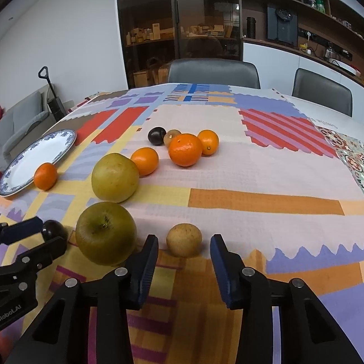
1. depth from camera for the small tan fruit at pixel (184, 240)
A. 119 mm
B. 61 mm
A
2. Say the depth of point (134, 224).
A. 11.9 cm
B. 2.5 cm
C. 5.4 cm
A
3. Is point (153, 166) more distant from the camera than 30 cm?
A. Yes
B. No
B
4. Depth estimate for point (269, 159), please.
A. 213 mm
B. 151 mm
A
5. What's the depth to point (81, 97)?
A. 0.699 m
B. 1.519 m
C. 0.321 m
B
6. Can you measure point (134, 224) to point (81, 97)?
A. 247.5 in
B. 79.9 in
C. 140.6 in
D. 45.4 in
B
